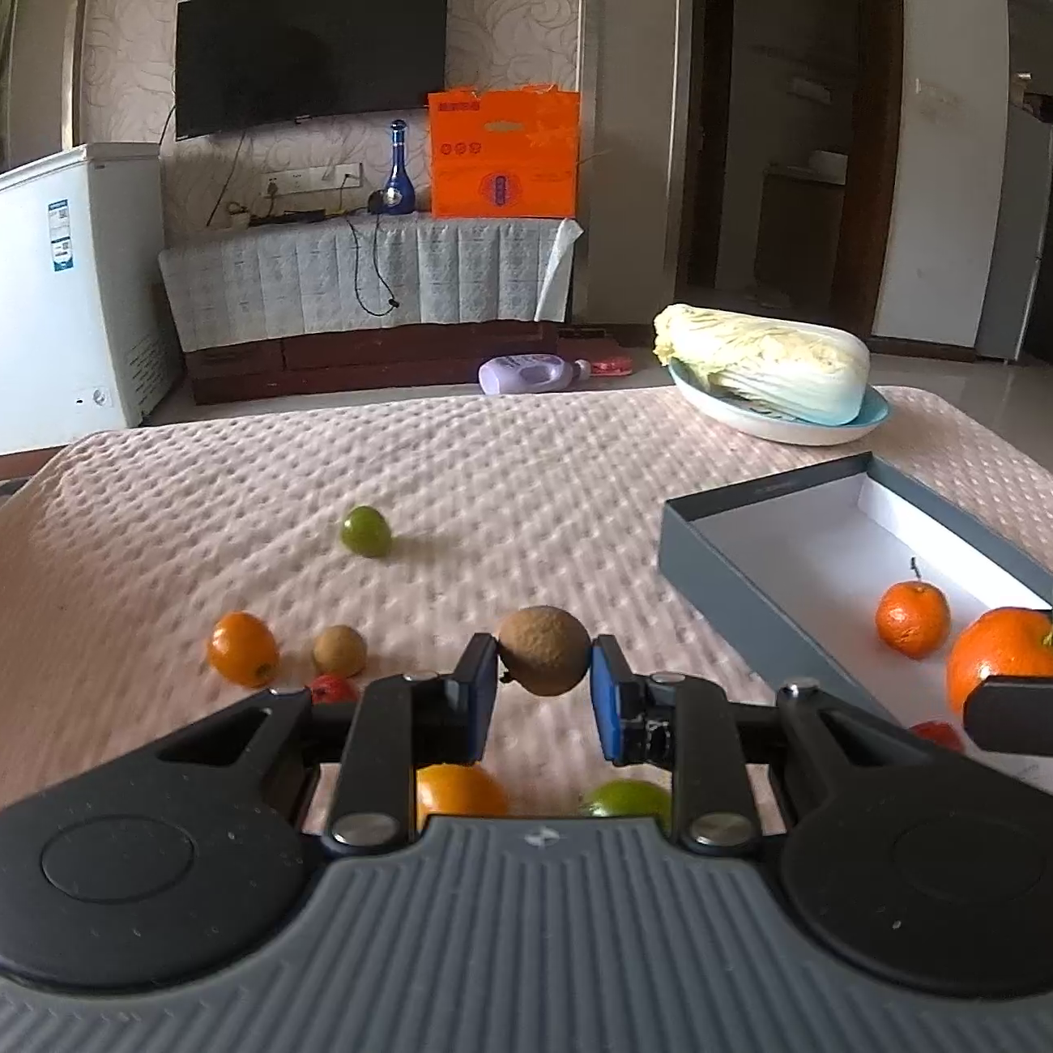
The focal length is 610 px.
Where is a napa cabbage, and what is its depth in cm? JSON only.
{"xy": [760, 361], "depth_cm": 47.2}
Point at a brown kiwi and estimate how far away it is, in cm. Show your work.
Pixel: (542, 648)
Edge pixels: (535, 605), (557, 695)
Span in the image = √((557 − 535)² + (695 − 605)²) = 93 px
Actual span ≈ 2.4 cm
Distance = focal length × actual span / span in the image = 610 × 2.4 / 93 = 15.7 cm
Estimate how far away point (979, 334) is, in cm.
255.1
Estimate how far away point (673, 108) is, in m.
1.765
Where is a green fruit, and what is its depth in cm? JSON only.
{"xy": [627, 796], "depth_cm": 18.1}
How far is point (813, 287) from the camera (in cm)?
283.8
